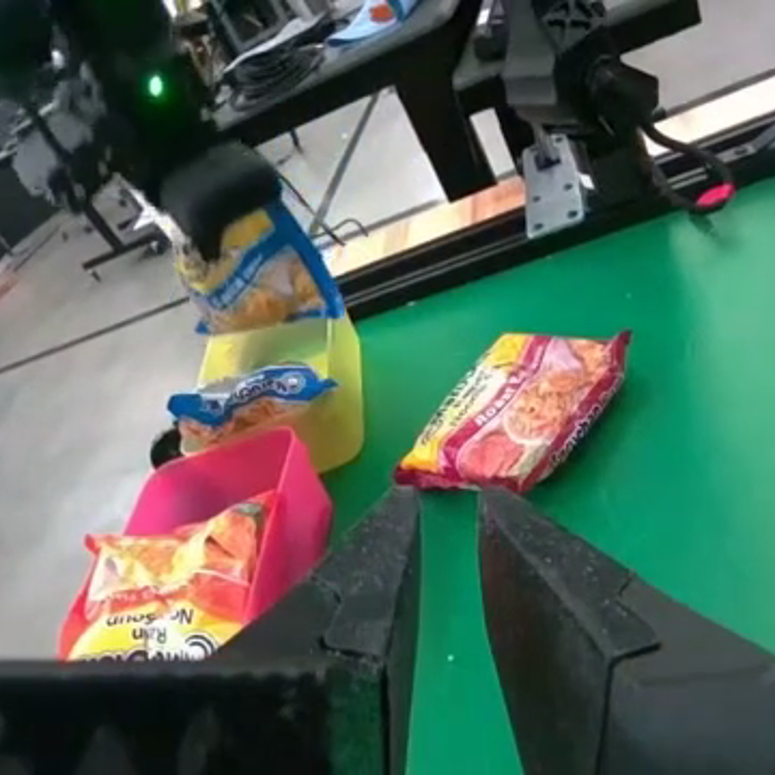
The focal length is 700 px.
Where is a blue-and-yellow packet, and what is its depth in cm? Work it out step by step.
Location: (265, 287)
Opposite edges: (192, 300), (320, 254)
Size in pixels = √((320 - 192)² + (300 - 254)²) = 136 px
True size ≈ 10.6 cm
Distance from the camera = focal length × true size / size in pixels = 700 × 10.6 / 136 = 54.6 cm
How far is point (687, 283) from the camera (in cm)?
48.7
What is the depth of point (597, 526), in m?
0.377
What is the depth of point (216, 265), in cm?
51.8
